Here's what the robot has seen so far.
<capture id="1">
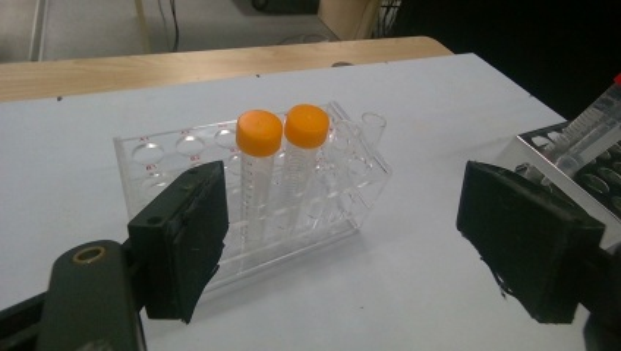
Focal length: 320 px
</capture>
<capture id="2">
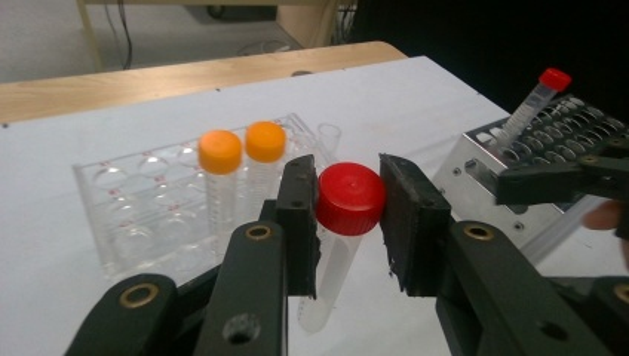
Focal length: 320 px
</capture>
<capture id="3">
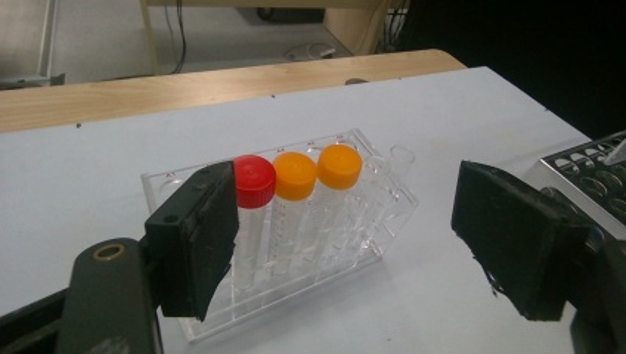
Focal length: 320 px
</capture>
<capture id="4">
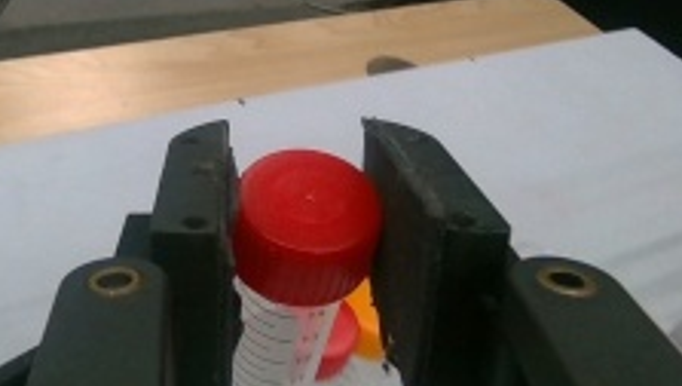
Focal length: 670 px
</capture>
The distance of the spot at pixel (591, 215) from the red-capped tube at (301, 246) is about 37.0 centimeters.
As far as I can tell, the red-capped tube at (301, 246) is 9.5 centimeters from the camera.
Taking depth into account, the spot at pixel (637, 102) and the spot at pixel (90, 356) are 54.8 centimeters apart.
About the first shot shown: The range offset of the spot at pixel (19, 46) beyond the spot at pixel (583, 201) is 121.2 centimeters.
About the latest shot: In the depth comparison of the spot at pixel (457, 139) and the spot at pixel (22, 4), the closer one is the spot at pixel (457, 139).
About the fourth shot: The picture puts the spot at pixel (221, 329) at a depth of 7.9 centimeters.
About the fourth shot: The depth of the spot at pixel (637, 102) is 54.2 centimeters.
